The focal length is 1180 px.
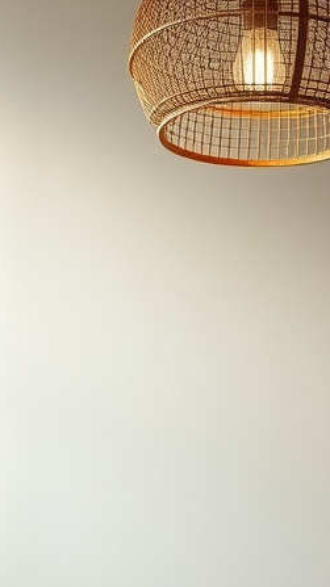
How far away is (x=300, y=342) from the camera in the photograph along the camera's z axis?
2.47 meters

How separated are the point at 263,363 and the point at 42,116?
71cm

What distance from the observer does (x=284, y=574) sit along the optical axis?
238cm

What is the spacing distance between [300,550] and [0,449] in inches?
25.8

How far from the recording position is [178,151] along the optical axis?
1.83m

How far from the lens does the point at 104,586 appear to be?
7.81ft

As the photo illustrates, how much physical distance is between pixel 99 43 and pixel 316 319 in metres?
0.76

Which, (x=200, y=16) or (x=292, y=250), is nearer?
(x=200, y=16)

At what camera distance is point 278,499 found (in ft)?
7.90

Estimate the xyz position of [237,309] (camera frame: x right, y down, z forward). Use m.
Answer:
(0.15, 0.03, 2.48)

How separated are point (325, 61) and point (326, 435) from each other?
0.96 metres

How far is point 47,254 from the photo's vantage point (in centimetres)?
252

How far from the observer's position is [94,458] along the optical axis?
2430 mm

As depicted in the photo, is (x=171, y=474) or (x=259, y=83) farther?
(x=171, y=474)

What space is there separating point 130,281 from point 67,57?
51cm

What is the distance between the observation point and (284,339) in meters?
2.47

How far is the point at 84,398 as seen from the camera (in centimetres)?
246

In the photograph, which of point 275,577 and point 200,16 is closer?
point 200,16

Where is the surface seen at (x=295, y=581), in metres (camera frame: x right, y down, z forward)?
(0.27, 0.59, 2.38)

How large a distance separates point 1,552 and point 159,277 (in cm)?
66

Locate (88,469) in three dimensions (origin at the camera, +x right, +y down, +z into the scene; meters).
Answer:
(-0.16, 0.36, 2.43)
